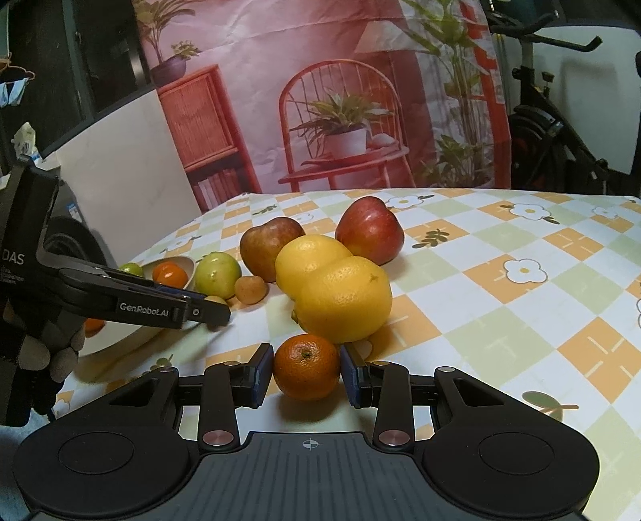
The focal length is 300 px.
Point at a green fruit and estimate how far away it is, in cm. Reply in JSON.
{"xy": [216, 273], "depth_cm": 27.3}
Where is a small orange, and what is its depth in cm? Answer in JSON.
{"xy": [305, 362], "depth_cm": 13.2}
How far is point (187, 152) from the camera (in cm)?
82.8
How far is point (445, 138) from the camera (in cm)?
92.2
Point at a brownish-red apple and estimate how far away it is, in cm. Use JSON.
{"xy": [368, 229], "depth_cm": 24.0}
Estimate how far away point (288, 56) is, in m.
0.731
